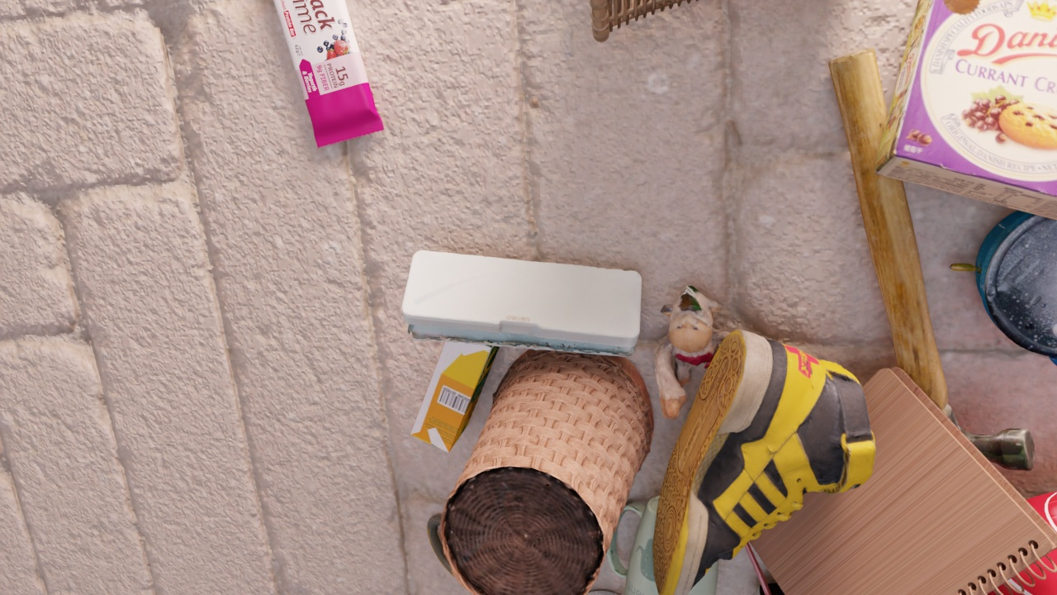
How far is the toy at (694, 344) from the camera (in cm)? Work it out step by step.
Opposite edges: (720, 306), (660, 408)
True size ≈ 9.9 cm
Size in the image = √((720 − 660)² + (408 − 306)²) = 118 px
Focal length ≈ 760 px
Depth = focal length × true size ÷ size in the image = 760 × 9.9 ÷ 118 = 63.8 cm
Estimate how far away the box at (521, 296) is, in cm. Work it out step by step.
Opposite edges: (404, 292), (641, 316)
True size ≈ 20.2 cm
Size in the image = √((641 − 404)² + (316 − 292)²) = 238 px
Depth = focal length × true size ÷ size in the image = 760 × 20.2 ÷ 238 = 64.5 cm
